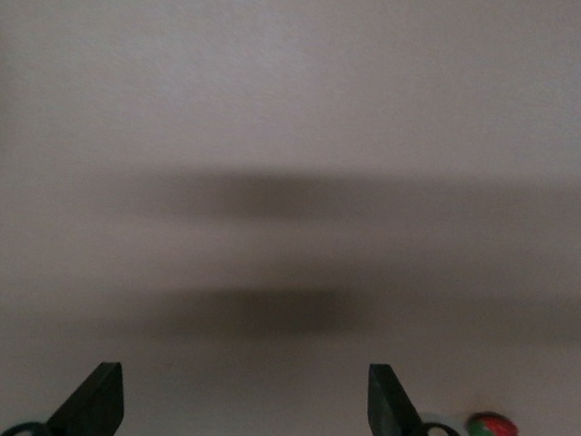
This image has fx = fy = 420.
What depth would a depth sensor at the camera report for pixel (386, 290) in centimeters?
29.1

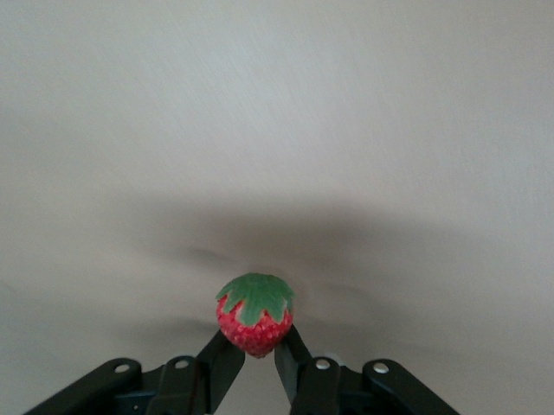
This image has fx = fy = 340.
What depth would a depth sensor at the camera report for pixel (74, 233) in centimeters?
17.0

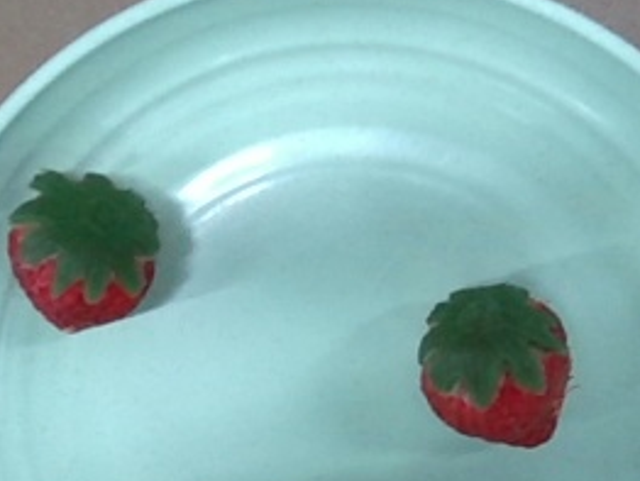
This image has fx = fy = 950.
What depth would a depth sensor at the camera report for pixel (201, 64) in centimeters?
20.3

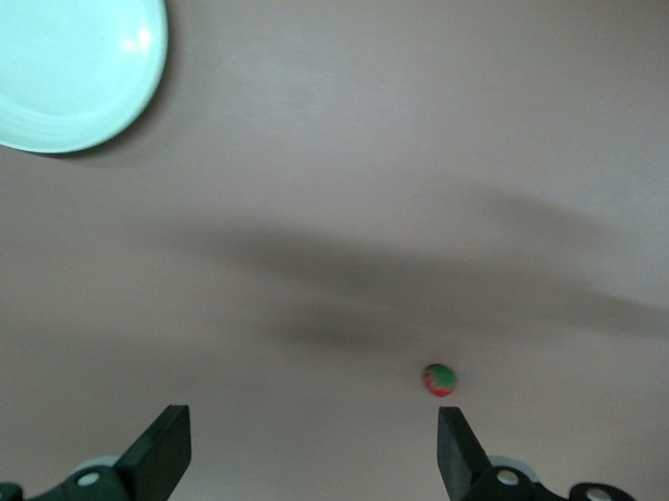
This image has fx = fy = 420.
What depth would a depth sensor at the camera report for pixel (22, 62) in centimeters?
34.4

